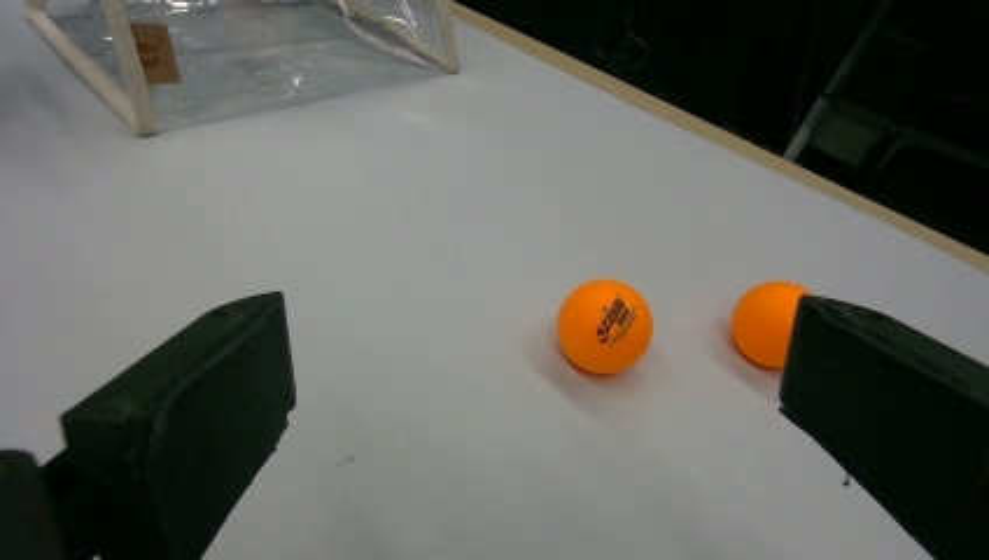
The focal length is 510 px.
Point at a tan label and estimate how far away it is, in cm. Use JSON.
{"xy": [152, 40], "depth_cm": 28.2}
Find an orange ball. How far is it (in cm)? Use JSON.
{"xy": [605, 318], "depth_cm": 19.9}
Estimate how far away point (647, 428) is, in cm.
20.6
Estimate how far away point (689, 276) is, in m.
0.283
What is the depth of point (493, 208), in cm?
29.9
